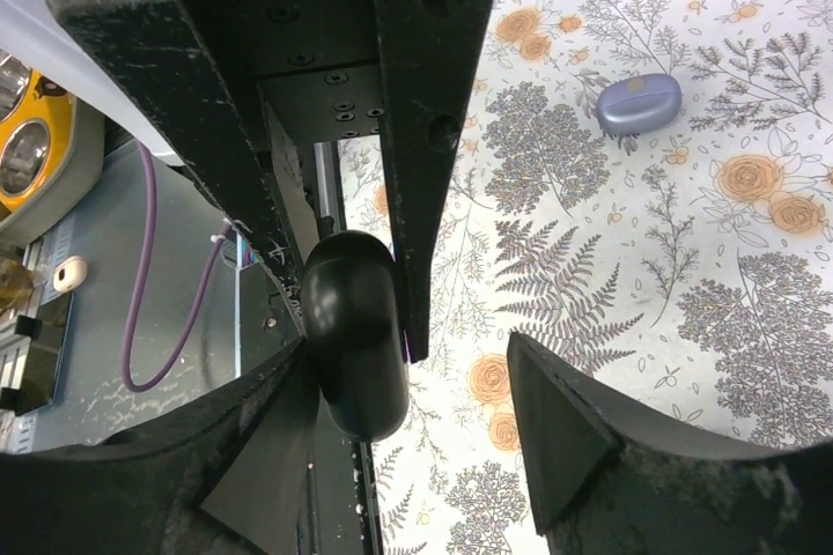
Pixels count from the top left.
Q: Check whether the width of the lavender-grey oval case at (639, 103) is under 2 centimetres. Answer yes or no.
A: No.
